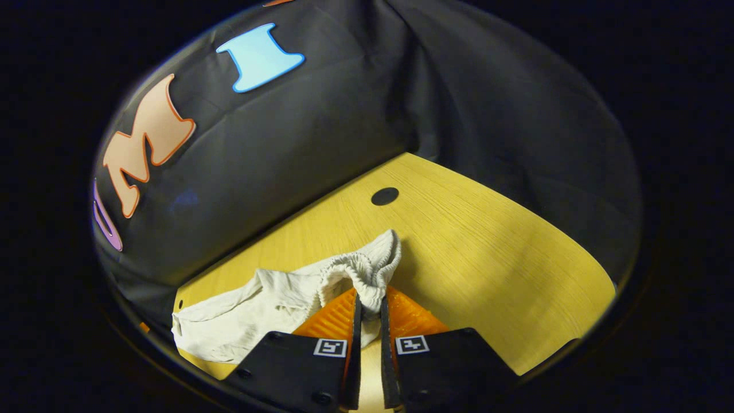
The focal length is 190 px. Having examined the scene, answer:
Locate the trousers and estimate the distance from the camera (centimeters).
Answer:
[252, 315], 20.4 centimeters

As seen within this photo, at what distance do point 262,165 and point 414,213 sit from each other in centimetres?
31.8

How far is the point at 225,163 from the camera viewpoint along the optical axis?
0.950 ft

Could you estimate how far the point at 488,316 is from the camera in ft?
0.387

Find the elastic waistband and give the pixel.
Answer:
(367, 269)

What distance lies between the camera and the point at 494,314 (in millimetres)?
117

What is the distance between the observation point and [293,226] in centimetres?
37.9

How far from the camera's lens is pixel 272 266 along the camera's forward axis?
296mm

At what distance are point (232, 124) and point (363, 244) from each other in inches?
14.84

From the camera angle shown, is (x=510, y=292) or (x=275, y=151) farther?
(x=275, y=151)

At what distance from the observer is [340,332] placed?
76mm

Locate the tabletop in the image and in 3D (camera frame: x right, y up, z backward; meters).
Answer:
(487, 258), at (0.133, -0.060, -0.167)

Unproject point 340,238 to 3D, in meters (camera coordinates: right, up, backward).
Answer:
(-0.045, -0.050, -0.294)

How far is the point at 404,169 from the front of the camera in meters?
0.388

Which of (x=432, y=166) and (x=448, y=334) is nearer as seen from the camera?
(x=448, y=334)

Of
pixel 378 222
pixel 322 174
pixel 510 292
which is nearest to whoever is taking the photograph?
pixel 510 292

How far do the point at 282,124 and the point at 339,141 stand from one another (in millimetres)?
134

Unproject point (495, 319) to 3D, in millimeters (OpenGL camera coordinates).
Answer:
(121, -116, -112)

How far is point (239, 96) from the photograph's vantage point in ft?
0.799

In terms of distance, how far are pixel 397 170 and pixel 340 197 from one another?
14.5 centimetres
